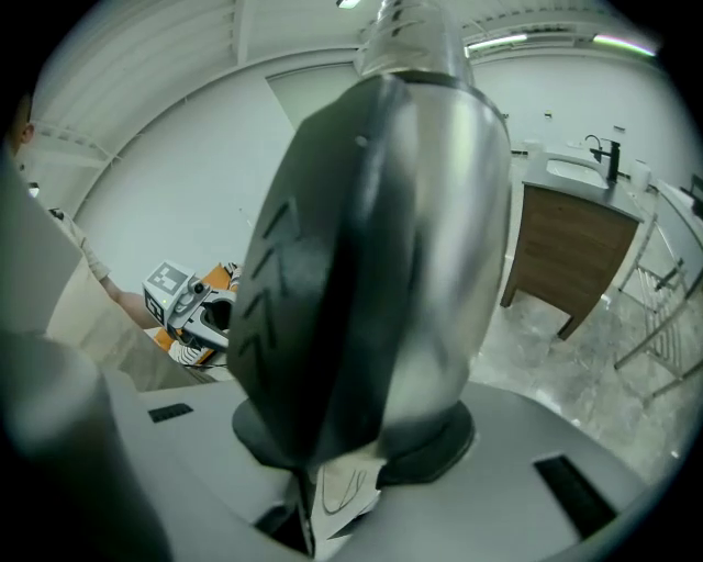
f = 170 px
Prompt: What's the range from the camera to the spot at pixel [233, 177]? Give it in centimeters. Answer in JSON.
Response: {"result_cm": 152.1}

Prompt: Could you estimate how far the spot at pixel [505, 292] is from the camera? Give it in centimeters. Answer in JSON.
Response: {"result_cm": 85.2}

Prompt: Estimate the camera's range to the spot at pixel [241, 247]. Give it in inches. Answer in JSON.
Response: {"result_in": 73.7}

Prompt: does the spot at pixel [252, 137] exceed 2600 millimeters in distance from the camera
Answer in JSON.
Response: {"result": false}

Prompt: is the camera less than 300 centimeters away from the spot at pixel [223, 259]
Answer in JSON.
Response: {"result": true}

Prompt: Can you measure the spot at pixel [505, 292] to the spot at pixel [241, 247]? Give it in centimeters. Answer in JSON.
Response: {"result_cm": 266.4}

